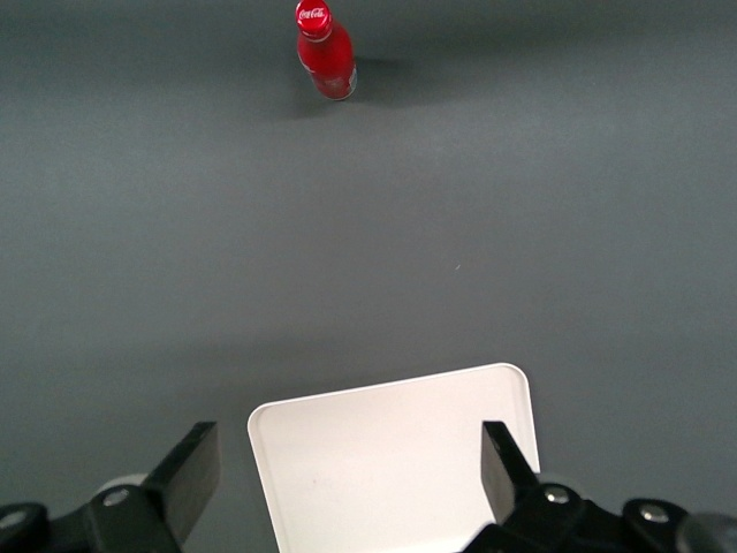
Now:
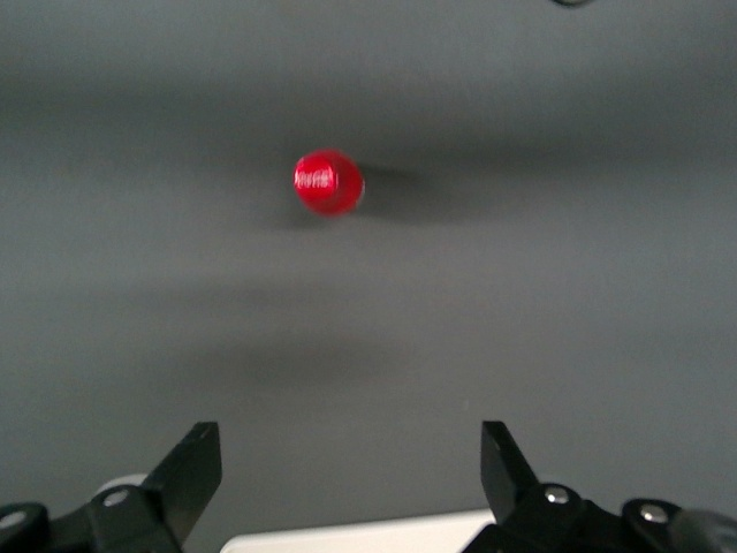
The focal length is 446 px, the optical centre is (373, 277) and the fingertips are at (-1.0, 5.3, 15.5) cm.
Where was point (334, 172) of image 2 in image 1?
[328, 9]
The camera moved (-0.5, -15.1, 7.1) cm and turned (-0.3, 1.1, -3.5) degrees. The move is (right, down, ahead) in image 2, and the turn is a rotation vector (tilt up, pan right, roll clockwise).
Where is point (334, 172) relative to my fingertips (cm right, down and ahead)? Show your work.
In image 1: (328, 9)
Lens distortion: small
Without the rotation = (328, 9) rotated by (0.3, -1.1, 3.5) degrees = (336, 3)
Disparity in y = 3 − 172 = -169 px
Pixels from centre = 3 − 277 = -274 px
Depth = (focal length × move down − pixels from centre × move ahead) ÷ disparity = (446 × (-15.1) − (-274) × 7.1) ÷ (-169) = (-6734.6 − (-1945.4)) ÷ (-169) = -4789.2 ÷ (-169) = 28.3 cm
Right of the camera = (x − centre x) × depth ÷ focal length = (334 − 373) × 28.3 ÷ 446 = -2.5 cm
Down from the camera = (y − centre y) × depth ÷ focal length = (172 − 277) × 28.3 ÷ 446 = -6.7 cm
From the fingertips = (right, down, depth) − fingertips = (-2.5, -6.7, 28.3) − (-1.0, 5.3, 15.5) = (-1.5, -12.0, 12.8) cm
Is that point where the fingertips would close? no
